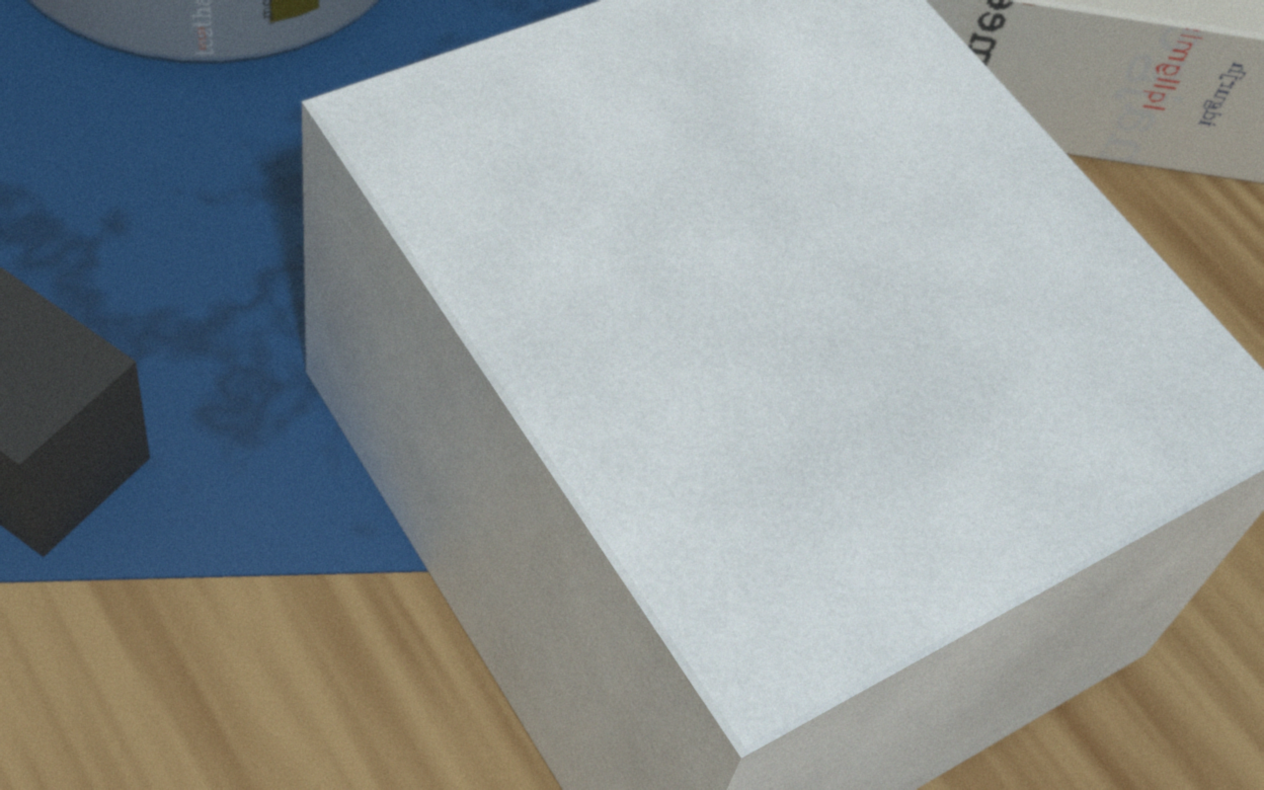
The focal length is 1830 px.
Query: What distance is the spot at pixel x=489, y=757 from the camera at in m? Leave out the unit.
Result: 0.281
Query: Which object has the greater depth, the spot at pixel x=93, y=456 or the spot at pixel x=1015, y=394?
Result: spot at pixel x=93, y=456
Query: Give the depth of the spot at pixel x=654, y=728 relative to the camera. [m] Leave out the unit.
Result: 0.233
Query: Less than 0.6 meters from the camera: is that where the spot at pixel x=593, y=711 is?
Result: Yes
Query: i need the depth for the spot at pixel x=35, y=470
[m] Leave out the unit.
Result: 0.271
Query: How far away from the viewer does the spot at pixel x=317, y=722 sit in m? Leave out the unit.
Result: 0.281
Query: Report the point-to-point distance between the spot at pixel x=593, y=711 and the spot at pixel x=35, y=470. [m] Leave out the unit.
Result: 0.092
